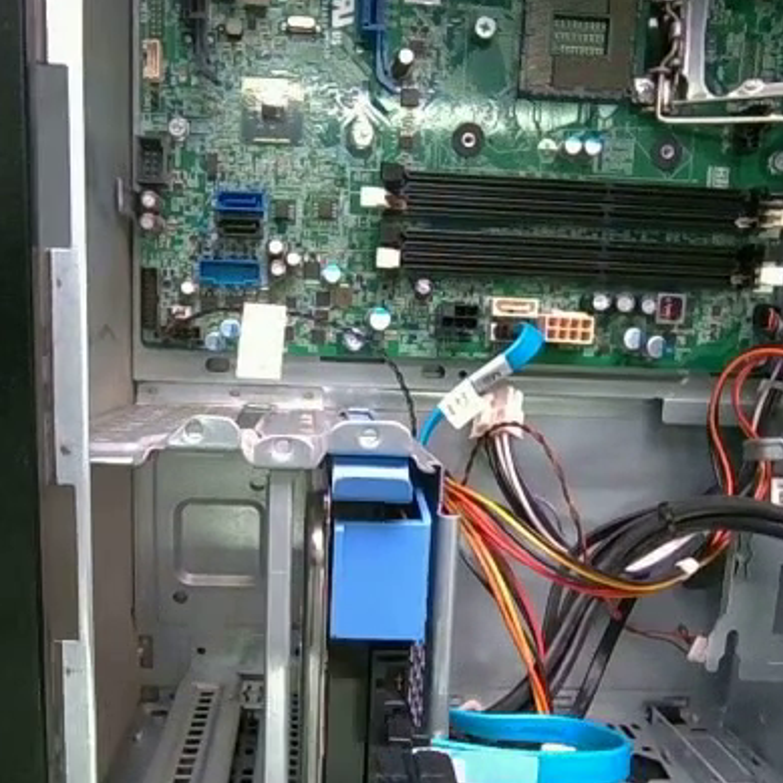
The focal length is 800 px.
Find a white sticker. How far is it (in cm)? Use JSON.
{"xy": [260, 357], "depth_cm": 24.2}
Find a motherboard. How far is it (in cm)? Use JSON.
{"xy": [429, 168], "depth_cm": 29.4}
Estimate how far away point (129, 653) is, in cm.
30.8
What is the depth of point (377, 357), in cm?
30.7
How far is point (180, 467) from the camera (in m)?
0.323
